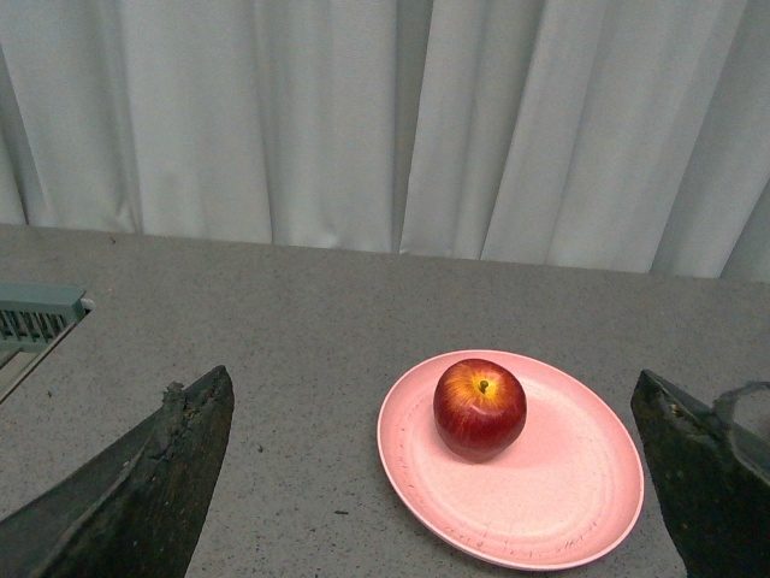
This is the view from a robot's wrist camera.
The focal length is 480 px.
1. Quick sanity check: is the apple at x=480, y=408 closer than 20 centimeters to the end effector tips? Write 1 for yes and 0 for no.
0
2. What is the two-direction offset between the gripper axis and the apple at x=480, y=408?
right 6.8 centimeters, down 20.5 centimeters
